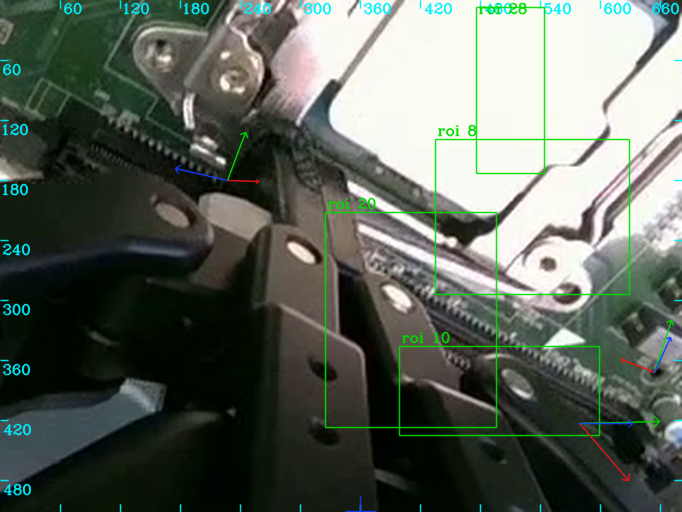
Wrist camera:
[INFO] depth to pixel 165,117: 6.1 inches.
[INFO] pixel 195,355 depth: 4.4 inches.
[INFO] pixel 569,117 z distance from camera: 6.1 inches.
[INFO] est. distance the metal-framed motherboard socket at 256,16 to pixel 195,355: 2.4 inches.
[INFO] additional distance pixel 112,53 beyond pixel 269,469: 2.8 inches.
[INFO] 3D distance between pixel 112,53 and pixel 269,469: 3.7 inches.
